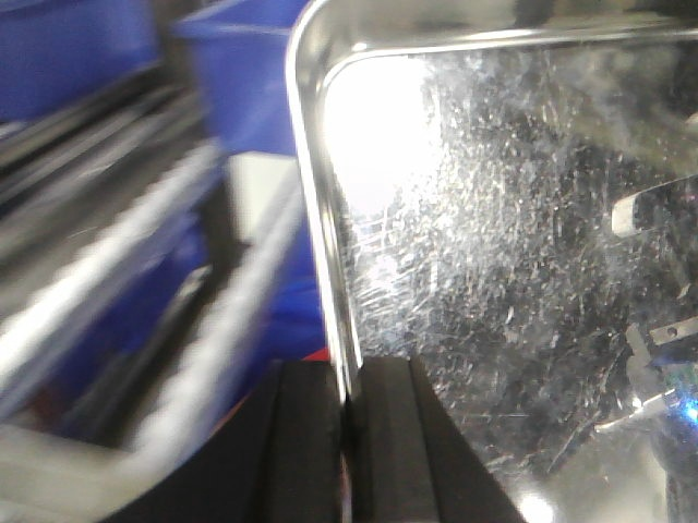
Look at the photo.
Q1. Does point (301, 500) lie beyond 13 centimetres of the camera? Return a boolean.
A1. False

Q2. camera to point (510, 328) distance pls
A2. 16.4 centimetres

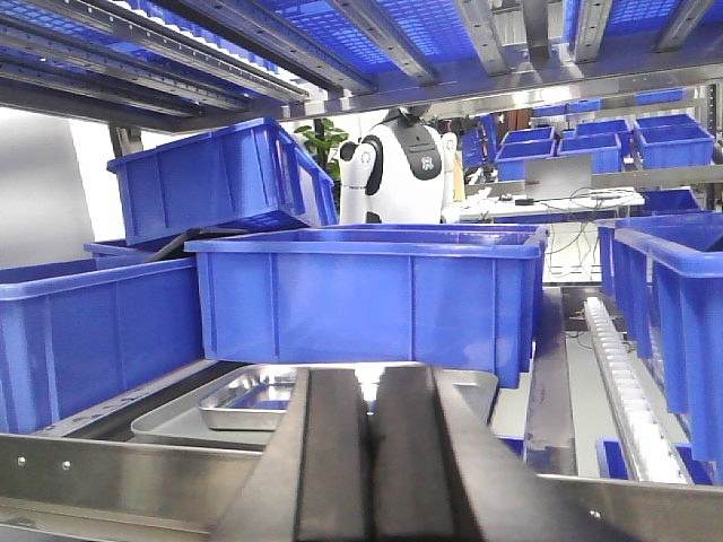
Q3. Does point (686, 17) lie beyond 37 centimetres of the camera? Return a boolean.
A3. True

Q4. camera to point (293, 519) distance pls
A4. 7.5 centimetres

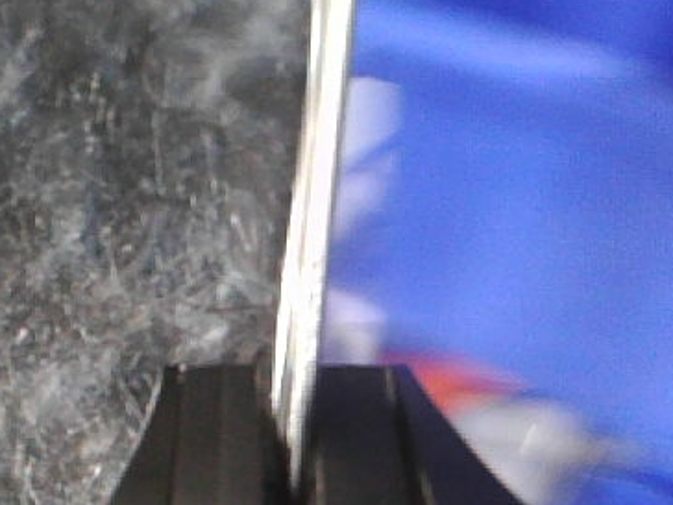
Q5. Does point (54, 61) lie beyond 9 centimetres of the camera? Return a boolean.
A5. True

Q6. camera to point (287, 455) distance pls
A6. 10.3 centimetres

